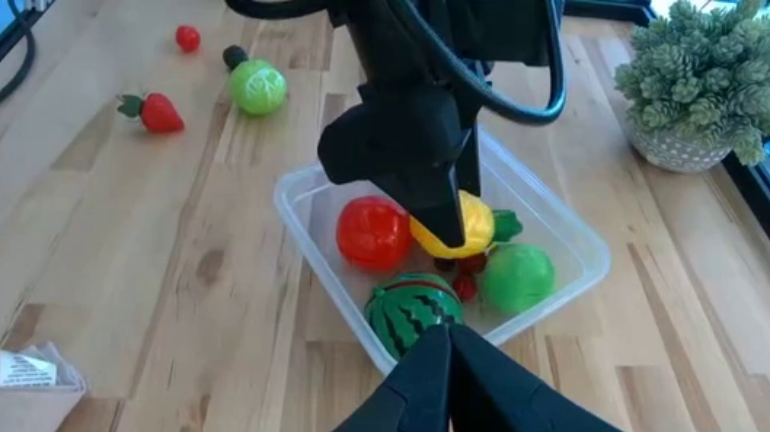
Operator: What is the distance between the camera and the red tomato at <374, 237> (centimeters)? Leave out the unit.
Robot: 34.2
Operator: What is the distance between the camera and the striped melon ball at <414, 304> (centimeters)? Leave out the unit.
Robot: 28.1
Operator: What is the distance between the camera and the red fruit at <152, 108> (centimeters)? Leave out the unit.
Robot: 43.0
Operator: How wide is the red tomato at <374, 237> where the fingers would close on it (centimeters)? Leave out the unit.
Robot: 5.4
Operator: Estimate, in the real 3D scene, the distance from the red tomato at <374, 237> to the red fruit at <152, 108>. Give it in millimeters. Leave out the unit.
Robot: 260
